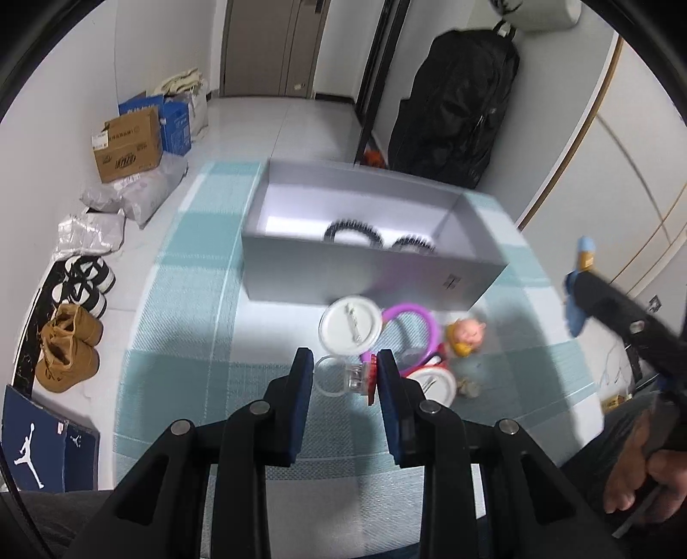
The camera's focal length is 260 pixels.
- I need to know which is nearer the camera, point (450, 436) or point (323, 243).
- point (450, 436)
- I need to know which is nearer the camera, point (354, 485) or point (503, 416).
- point (354, 485)
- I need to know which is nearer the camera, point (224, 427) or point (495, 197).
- point (224, 427)
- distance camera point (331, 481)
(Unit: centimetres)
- 12.0 cm
